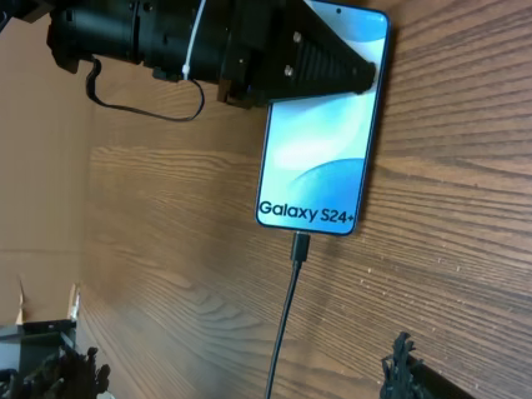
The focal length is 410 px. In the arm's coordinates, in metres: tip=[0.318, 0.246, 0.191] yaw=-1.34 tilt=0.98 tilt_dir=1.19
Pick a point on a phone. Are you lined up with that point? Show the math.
Phone: at (319, 133)
Where the gripper would land if lowered straight down: (528, 305)
Gap right in the image ≈ -0.118 m
Gap up in the image ≈ 0.115 m
Image right, in the arm's axes = (cos(yaw), sin(yaw)) = (cos(-1.34), sin(-1.34)) = (0.229, -0.973)
Image up, in the arm's axes = (-sin(yaw), cos(yaw)) = (0.973, 0.229)
Move = gap right * image right + gap up * image up = -0.118 * (0.229, -0.973) + 0.115 * (0.973, 0.229) = (0.085, 0.141) m
Target = tip + move = (0.318, 0.246) + (0.085, 0.141) = (0.403, 0.387) m
Length of the move = sqrt(0.085^2 + 0.141^2) = 0.165 m
Lined up (within 0.02 m)? 0.165 >= 0.02, so no
